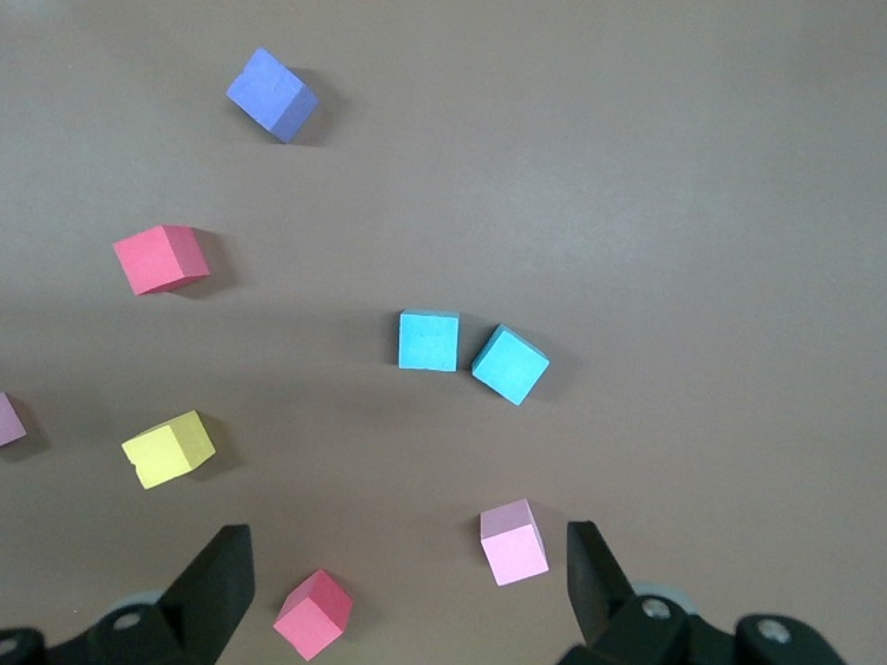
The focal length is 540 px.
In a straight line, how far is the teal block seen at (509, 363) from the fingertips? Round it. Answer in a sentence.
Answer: From the fingertips, the distance to the teal block seen at (509, 363) comes to 0.41 meters.
